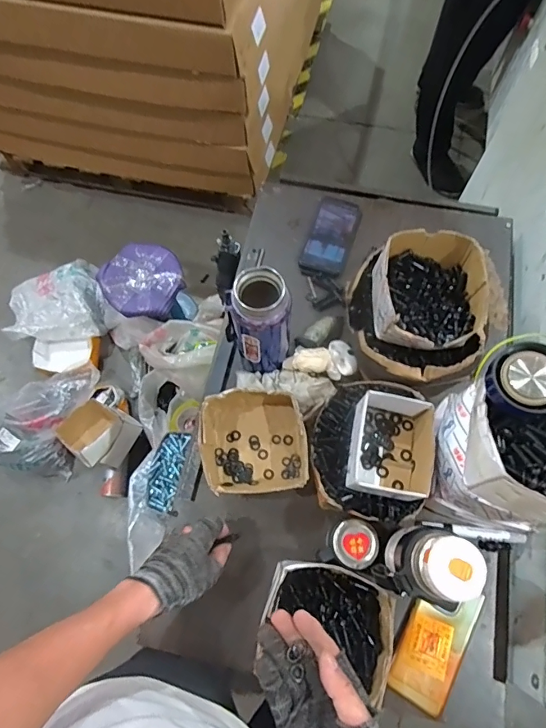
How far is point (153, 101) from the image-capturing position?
4.110 ft

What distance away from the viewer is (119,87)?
4.082 feet

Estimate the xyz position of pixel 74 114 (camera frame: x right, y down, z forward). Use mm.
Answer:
(-640, -805, 1392)

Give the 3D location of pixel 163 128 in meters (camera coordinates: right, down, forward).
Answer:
(-0.339, -0.728, 1.335)

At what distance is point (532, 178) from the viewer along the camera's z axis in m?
0.82

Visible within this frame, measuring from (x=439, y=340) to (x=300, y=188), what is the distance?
1.450 feet

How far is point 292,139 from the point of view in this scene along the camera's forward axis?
69.97 inches

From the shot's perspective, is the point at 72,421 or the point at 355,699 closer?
the point at 355,699

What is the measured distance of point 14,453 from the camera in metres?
1.18

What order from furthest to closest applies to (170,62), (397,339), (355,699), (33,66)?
(33,66), (170,62), (397,339), (355,699)

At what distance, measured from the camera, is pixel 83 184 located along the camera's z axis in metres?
1.62

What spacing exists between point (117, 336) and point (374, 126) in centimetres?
128.0

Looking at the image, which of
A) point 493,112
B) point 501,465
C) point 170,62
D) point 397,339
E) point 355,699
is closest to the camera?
point 355,699

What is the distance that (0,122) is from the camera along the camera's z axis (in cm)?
144.1

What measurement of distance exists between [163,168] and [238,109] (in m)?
0.40

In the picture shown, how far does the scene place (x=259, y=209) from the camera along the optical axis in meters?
0.83

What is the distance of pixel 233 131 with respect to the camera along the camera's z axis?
1.25 m

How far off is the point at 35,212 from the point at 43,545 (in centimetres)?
121.6

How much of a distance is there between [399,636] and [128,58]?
142.0 centimetres

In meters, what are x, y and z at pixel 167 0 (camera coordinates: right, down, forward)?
(-0.236, -0.814, 0.966)

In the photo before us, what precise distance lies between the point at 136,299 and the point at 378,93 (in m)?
1.41

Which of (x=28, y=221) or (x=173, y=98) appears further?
(x=28, y=221)

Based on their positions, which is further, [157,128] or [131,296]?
[157,128]
